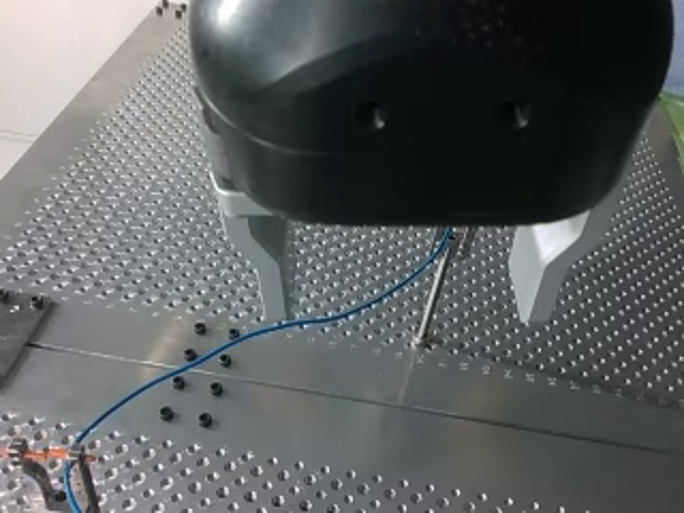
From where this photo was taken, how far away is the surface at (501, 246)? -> around 71.1cm
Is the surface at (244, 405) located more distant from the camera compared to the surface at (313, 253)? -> nope
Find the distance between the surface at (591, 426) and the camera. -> around 54.3cm
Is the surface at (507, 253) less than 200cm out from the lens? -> yep
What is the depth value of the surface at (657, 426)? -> around 55.2cm
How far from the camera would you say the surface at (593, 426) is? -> around 54.3cm
